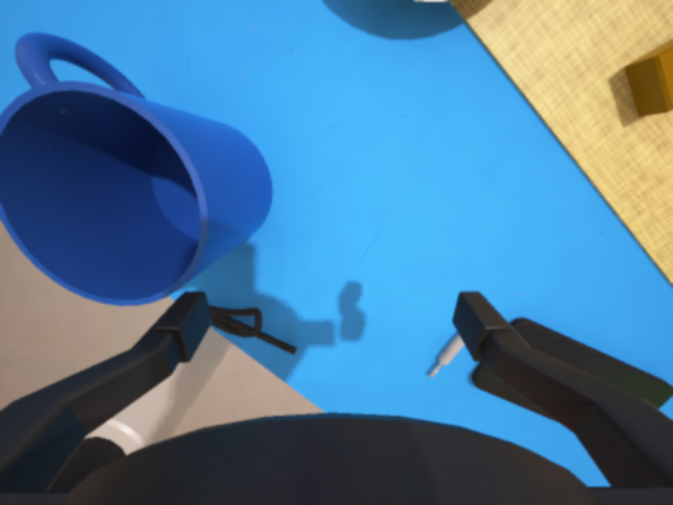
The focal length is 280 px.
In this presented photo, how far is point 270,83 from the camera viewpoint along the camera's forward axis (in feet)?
0.60

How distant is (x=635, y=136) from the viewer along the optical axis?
178mm

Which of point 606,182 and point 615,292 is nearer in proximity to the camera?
point 606,182

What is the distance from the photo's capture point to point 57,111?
115mm

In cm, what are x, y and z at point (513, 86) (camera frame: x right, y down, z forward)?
(11.0, -10.3, 17.5)

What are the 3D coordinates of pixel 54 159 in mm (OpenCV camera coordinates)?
(-131, -43, 131)

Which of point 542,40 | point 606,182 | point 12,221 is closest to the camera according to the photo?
point 12,221

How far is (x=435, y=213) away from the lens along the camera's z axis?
20.1 cm

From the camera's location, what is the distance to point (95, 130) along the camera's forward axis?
0.14 meters

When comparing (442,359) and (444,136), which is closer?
(444,136)

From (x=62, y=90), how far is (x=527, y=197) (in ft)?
0.82

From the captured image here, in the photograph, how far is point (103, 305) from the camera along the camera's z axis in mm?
1278

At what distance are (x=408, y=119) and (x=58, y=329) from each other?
1835 millimetres

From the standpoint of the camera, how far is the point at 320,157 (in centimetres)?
19.4

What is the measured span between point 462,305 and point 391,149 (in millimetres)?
124

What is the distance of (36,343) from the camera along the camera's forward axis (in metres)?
1.36

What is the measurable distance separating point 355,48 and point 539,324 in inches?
9.38
